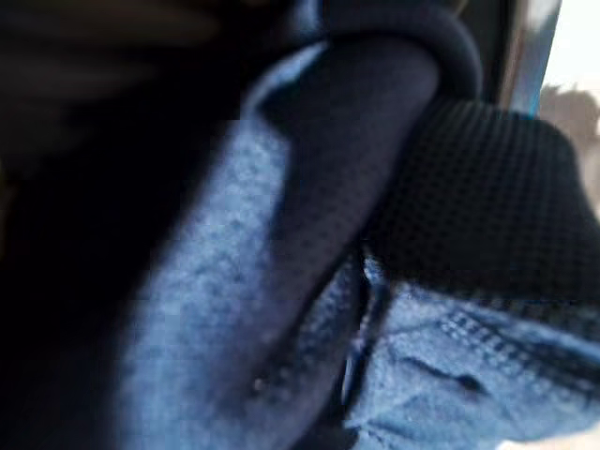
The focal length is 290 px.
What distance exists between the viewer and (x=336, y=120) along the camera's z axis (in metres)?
0.058

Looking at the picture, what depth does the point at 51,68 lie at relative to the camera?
0.068 meters

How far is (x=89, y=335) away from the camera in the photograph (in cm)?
4.9

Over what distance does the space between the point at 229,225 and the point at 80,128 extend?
0.165 ft

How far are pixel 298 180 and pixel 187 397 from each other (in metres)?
0.043

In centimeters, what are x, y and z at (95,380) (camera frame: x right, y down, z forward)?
(-3.0, 2.2, 4.7)

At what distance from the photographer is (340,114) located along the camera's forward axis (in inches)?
2.29

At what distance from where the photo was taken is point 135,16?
6.8cm

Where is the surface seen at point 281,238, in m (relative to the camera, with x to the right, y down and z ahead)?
(-0.001, 0.000, 0.057)

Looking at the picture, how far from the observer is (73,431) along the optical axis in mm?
44

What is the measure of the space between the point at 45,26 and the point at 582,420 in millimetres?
138

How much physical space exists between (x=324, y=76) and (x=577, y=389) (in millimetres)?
78

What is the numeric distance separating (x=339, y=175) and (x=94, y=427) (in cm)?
5.9

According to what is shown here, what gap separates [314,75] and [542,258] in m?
0.056

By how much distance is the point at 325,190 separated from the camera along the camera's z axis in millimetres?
58

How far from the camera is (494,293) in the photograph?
5.5cm

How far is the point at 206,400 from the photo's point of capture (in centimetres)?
5.2

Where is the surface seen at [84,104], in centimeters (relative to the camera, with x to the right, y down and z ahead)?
(-5.0, -3.3, 7.3)
